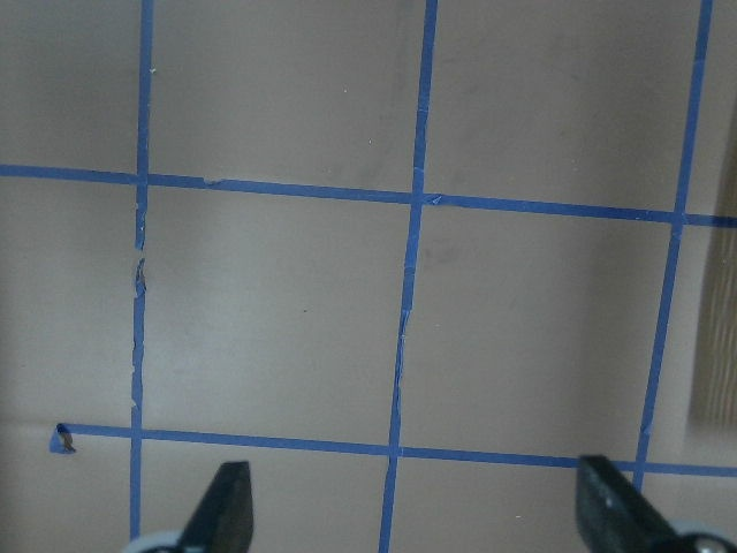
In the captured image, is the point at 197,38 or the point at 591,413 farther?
the point at 591,413

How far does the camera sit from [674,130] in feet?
1.539

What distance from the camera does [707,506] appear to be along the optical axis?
519mm

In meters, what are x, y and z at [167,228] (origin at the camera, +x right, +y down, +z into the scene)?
(-0.187, -0.040, 0.479)

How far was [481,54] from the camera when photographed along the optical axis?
459 mm

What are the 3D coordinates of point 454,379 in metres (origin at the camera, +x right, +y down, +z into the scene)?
(0.074, 0.100, 0.500)

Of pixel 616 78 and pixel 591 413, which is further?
pixel 591 413

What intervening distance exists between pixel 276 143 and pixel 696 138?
0.371 meters

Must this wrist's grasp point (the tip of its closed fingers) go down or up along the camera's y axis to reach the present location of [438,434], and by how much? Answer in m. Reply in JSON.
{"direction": "down", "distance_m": 0.094}

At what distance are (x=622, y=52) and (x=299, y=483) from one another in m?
0.490

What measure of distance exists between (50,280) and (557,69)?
0.492m

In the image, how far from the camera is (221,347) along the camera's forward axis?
1.622 feet

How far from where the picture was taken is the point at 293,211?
47.7cm

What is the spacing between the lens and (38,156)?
1.542 feet

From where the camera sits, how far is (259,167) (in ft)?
1.548

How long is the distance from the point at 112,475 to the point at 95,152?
30.4 centimetres

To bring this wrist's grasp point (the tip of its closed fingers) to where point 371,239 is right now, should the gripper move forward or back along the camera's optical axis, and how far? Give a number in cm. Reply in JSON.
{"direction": "forward", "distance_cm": 32.1}

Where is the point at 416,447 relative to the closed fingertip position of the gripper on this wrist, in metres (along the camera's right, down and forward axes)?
(0.028, 0.107, 0.349)

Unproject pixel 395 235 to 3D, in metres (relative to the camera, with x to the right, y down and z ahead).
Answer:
(0.018, -0.034, 0.481)

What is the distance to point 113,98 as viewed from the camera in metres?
0.463

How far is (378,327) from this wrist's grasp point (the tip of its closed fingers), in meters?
0.333

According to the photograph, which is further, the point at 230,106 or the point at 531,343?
the point at 531,343

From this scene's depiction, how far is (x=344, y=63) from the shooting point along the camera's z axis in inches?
18.11

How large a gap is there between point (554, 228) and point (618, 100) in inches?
4.85

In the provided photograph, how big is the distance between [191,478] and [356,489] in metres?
0.159
